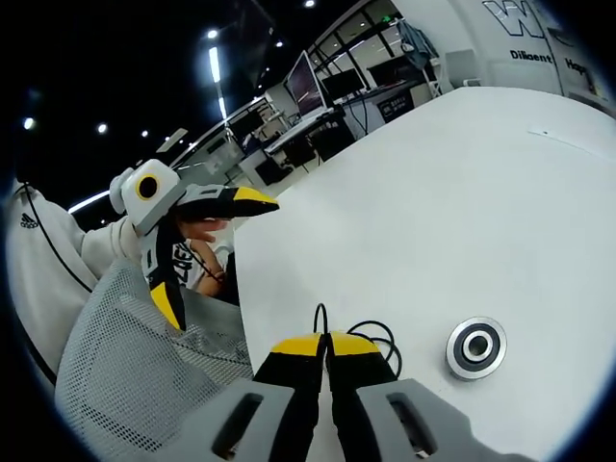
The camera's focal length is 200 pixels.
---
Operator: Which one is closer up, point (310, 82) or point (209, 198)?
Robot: point (209, 198)
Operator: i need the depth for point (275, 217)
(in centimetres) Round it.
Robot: about 42 cm
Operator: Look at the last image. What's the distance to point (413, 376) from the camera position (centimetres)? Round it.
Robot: about 10 cm
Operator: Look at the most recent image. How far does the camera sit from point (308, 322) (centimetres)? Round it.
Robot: about 19 cm
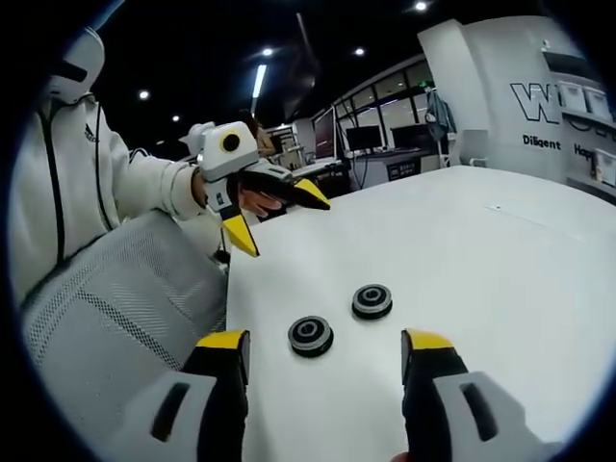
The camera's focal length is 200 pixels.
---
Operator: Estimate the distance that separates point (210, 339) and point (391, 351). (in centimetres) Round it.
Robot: about 15 cm
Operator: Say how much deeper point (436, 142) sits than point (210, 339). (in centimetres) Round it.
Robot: about 192 cm
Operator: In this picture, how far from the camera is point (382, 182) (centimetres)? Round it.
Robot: about 210 cm
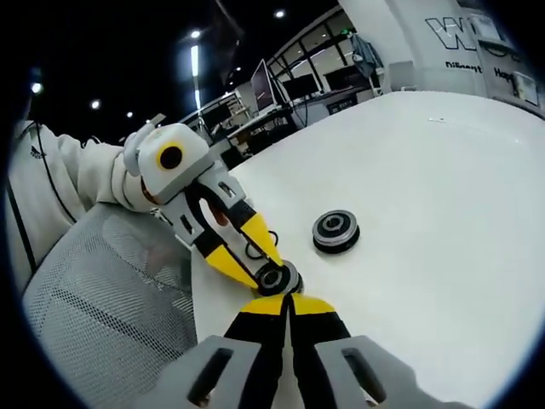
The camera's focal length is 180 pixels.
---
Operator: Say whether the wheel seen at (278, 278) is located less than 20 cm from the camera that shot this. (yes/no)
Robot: yes
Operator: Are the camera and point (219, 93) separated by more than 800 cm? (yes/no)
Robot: no
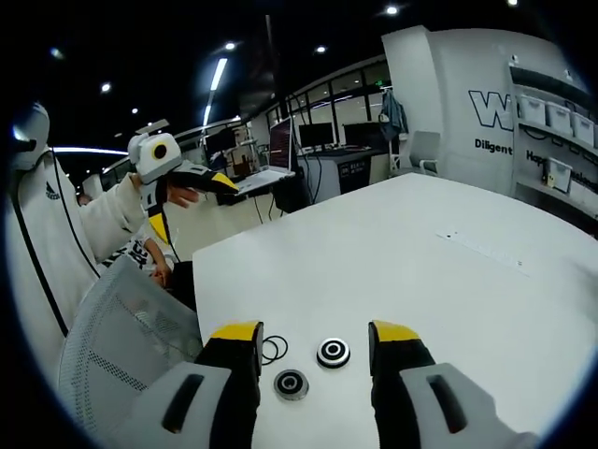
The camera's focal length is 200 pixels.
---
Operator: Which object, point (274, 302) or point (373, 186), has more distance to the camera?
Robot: point (373, 186)
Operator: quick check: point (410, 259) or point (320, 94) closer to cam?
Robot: point (410, 259)
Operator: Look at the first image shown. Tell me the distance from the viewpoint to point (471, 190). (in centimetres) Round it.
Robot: about 19 cm
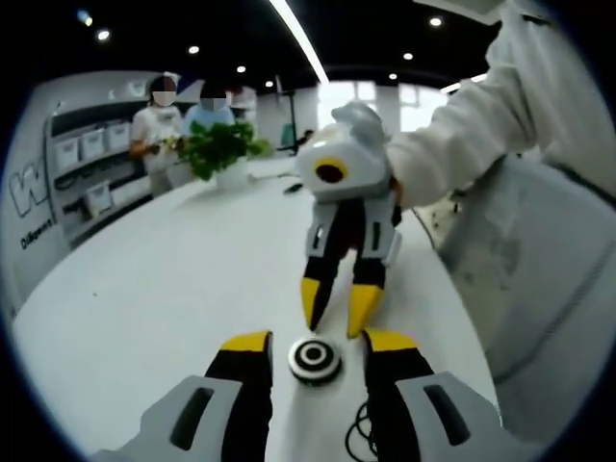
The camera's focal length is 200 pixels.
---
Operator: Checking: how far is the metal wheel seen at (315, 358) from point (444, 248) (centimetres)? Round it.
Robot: about 28 cm
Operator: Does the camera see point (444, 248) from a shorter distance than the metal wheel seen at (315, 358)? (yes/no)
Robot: no
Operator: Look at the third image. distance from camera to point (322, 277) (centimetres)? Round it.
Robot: about 14 cm
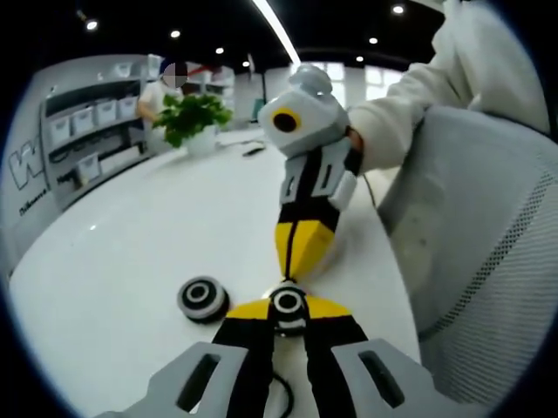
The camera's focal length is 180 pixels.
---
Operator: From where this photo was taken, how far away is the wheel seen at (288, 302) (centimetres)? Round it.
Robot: about 13 cm
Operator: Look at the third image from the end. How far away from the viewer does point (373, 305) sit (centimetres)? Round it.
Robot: about 30 cm
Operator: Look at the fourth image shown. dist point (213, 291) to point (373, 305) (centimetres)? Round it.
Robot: about 33 cm
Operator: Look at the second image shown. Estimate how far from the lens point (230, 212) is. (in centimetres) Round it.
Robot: about 24 cm
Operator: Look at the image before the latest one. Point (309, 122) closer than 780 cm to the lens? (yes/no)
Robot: yes
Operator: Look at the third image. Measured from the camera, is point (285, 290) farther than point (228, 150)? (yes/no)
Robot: no
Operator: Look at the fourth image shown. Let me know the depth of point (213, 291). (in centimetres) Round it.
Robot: about 39 cm
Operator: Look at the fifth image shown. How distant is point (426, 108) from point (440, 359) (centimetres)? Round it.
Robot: about 566 cm
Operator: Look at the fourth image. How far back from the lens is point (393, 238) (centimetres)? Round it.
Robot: about 46 cm
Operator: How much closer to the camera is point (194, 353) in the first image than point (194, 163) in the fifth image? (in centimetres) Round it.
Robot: 48 cm
